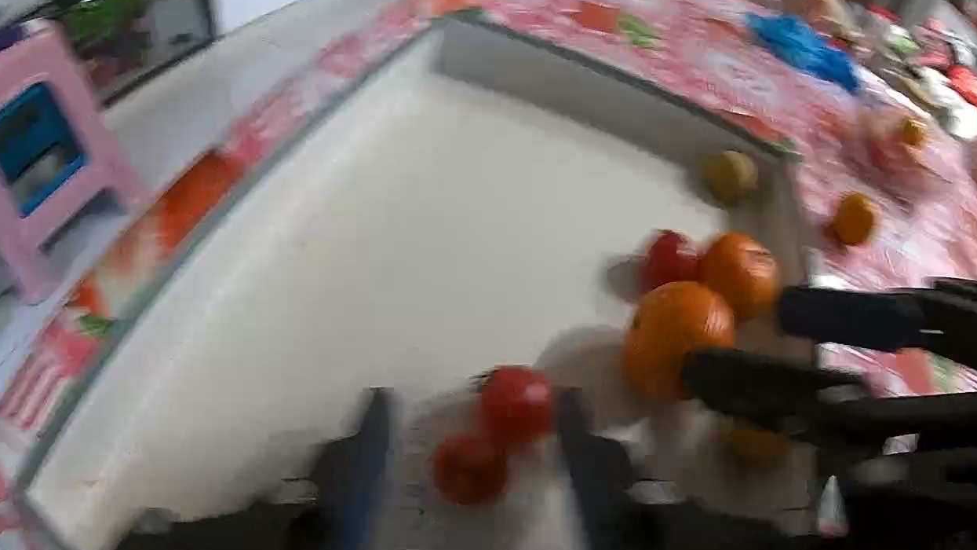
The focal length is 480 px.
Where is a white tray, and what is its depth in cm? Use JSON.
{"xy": [462, 215], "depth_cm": 19.5}
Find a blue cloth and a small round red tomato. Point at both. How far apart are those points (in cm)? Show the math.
Blue cloth: at (785, 34), depth: about 42.1 cm
Small round red tomato: at (471, 467), depth: about 11.9 cm
Gap across the image: about 48.5 cm
Depth gap = 42.1 - 11.9 = 30.2 cm
Straight-line distance = sqrt(gap across the image^2 + depth gap^2) = sqrt(48.5^2 + 30.2^2) = 57.1 cm
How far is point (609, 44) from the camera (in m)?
0.335
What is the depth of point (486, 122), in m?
0.236
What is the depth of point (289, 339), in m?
0.150
